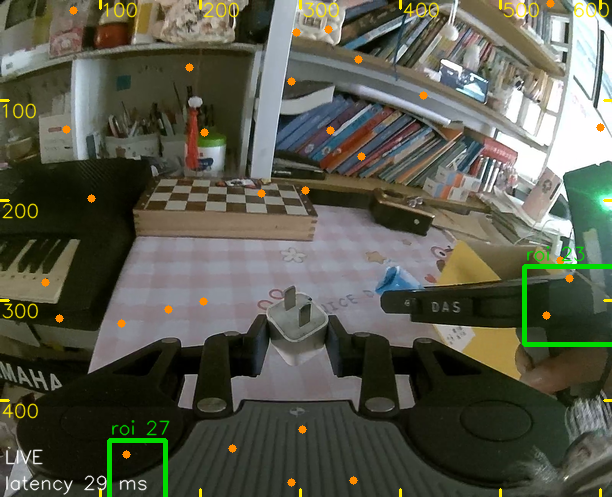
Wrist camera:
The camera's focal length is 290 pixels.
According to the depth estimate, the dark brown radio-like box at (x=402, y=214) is 0.547 m from the camera.
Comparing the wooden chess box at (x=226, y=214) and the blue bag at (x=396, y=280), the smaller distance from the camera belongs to the blue bag.
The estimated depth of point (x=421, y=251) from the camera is 0.515 m.
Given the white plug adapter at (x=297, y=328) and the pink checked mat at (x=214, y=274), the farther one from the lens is the pink checked mat.
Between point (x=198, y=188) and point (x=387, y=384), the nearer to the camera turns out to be point (x=387, y=384).
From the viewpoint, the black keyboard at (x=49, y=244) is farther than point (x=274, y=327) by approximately 0.178 m.
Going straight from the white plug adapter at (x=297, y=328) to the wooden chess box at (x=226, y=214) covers 0.312 m.
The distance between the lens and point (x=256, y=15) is 0.400 m.
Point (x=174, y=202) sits 0.410 m from the camera.
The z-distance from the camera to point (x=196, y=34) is 0.348 m.
